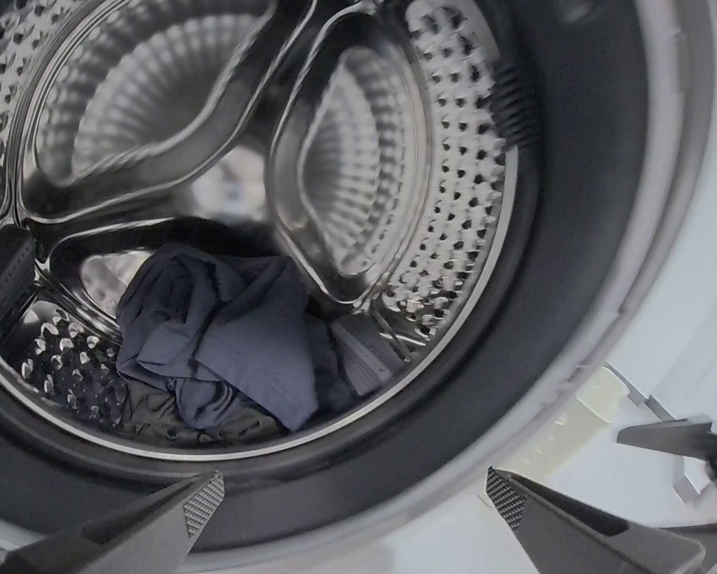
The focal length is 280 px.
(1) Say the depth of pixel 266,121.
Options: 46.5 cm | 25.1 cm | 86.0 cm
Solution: 25.1 cm
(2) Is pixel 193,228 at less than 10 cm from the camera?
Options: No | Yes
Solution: No
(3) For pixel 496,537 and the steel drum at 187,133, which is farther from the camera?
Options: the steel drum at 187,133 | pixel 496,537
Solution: pixel 496,537
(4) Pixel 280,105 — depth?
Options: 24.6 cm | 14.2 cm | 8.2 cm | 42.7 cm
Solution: 24.6 cm
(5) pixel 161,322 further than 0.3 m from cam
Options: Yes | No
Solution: No
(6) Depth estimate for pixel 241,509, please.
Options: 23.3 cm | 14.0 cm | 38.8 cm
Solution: 14.0 cm
